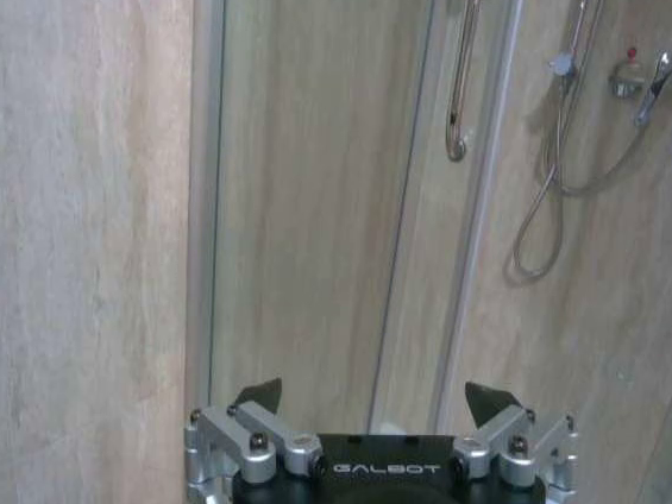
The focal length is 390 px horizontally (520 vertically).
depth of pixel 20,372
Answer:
Approximately 59.6 centimeters.
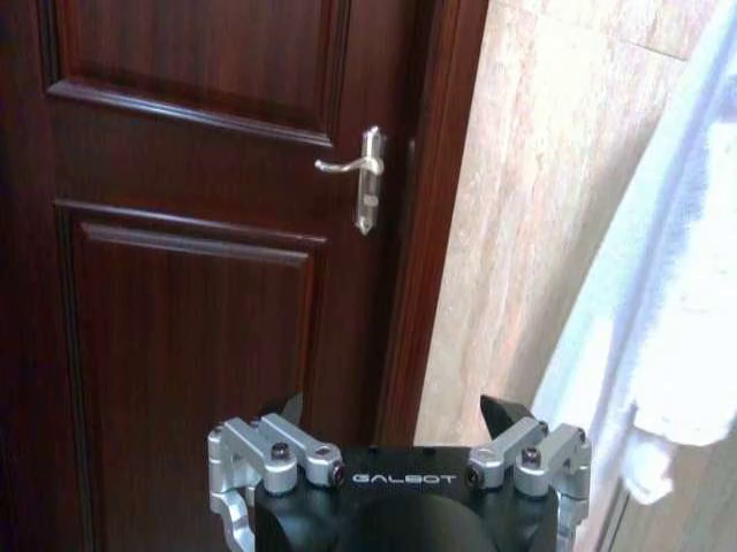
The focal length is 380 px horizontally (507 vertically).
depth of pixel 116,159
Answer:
Approximately 67.2 centimeters.
